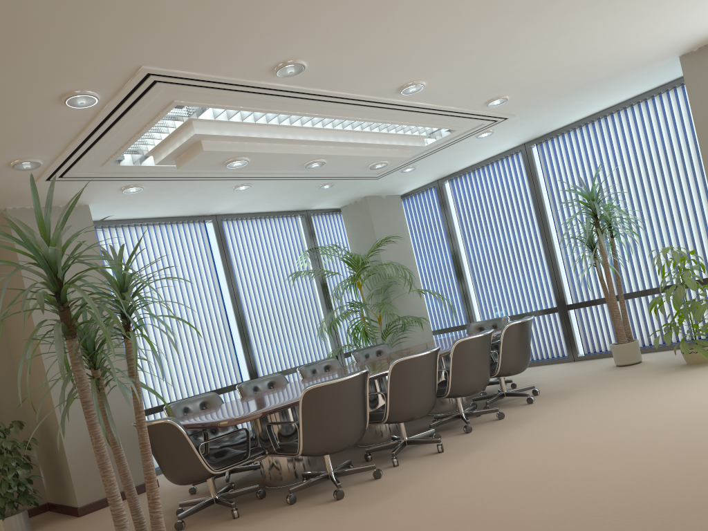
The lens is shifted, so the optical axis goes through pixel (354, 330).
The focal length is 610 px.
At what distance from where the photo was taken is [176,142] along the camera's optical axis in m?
4.99

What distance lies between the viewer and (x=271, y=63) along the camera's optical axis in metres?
4.10

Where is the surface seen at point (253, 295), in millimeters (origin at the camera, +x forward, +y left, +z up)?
(8543, 1410, 487)

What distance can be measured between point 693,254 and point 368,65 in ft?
13.5

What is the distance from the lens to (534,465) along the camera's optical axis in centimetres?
410

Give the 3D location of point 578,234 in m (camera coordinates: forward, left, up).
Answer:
(8.04, -2.96, 1.27)

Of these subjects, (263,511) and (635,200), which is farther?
(635,200)

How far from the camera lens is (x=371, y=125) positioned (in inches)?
240

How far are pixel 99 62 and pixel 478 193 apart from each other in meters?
6.45

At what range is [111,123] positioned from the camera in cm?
443

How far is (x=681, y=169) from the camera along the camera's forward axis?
7.06 meters

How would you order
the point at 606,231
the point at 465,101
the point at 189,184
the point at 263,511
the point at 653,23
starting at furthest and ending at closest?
the point at 606,231 > the point at 189,184 > the point at 465,101 > the point at 653,23 > the point at 263,511

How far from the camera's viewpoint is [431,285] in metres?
9.99

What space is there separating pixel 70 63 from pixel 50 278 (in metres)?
1.80

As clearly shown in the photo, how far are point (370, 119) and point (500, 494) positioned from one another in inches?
145

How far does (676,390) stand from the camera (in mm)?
5266

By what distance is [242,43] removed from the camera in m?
3.75

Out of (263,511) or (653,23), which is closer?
(263,511)

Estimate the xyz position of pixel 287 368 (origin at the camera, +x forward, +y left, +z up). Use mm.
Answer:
(8737, 946, -542)

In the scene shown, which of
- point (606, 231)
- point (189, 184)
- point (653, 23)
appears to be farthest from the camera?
point (606, 231)

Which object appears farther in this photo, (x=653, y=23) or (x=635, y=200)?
(x=635, y=200)

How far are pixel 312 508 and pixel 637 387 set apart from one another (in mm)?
3387

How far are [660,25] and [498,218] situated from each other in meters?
3.93
